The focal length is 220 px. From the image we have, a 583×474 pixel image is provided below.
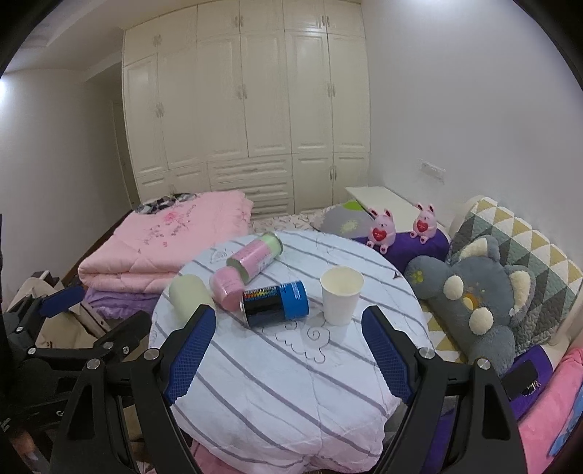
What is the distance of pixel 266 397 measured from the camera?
26.3cm

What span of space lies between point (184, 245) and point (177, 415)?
0.842 metres

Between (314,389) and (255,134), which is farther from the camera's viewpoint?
(255,134)

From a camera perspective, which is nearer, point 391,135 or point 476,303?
point 476,303

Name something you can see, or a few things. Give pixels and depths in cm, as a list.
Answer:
- striped round table (277,368): 30.5 cm
- blue-and-black can (275,303): 35.8 cm

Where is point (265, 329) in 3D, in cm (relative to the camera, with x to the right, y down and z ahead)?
(-3.9, 13.7, 37.3)

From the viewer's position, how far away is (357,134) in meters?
1.872

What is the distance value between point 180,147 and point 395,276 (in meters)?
2.036

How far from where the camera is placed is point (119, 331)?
10.2 cm

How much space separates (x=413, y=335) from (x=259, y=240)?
0.380m

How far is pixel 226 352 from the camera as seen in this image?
0.330 m

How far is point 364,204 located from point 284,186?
2.867ft

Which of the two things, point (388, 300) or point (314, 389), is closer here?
point (314, 389)

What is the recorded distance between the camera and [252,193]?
206.8 centimetres

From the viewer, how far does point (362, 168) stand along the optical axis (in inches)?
80.73

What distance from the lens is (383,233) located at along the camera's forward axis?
786mm

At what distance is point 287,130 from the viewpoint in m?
1.805

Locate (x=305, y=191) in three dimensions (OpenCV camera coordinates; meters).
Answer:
(0.179, -0.568, 2.121)
